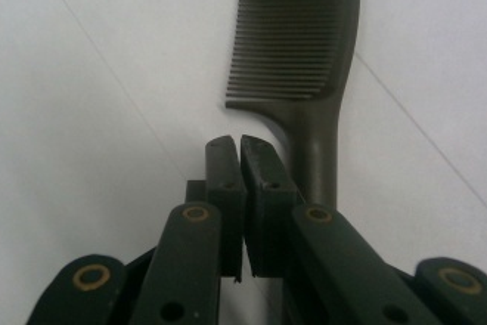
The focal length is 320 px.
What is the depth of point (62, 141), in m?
0.143
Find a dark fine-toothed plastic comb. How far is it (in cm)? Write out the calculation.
Location: (298, 3)
Edges: (230, 75), (343, 88)
Size in pixels = sqrt((343 - 230)^2 + (88 - 75)^2) = 114 px
Actual size ≈ 4.6 cm
Distance = focal length * actual size / size in pixels = 320 * 4.6 / 114 = 12.9 cm
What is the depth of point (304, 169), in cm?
10.7
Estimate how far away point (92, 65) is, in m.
0.147
